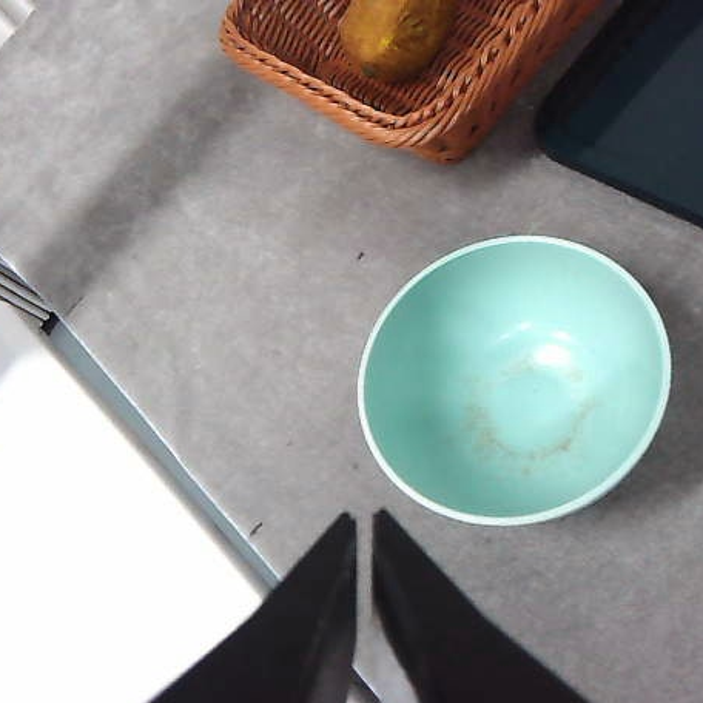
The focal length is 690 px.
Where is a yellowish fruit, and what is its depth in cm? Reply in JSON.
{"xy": [393, 30], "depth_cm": 38.0}
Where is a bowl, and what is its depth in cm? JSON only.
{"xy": [514, 378], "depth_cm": 32.2}
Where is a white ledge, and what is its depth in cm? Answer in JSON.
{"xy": [56, 555], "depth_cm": 38.9}
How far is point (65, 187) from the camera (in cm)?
52.5
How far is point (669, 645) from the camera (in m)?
0.259
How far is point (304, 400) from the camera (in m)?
0.366
